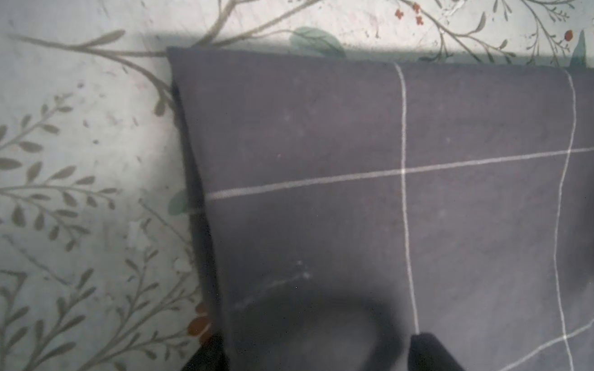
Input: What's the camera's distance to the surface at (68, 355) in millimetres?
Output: 88 mm
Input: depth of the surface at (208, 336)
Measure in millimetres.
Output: 100 mm
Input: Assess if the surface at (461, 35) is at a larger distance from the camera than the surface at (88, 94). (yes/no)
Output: yes
